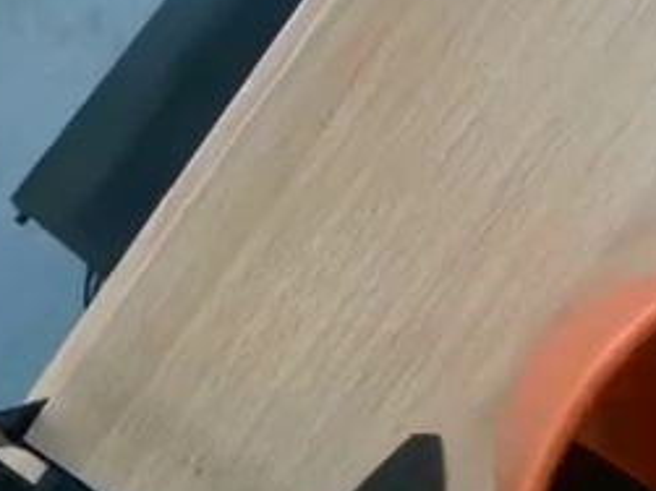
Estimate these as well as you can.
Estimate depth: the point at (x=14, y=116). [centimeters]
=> 120.9 centimeters.
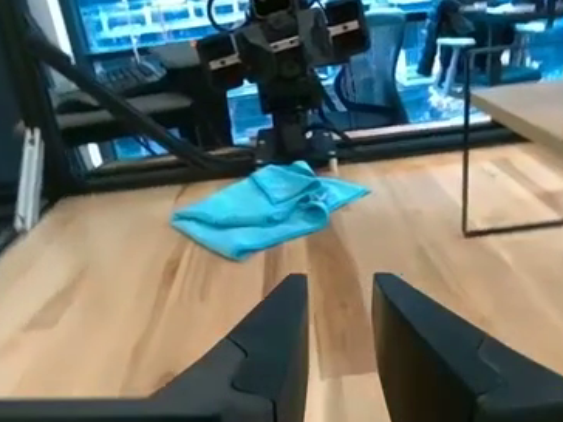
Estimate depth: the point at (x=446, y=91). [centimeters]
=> 333.2 centimeters.
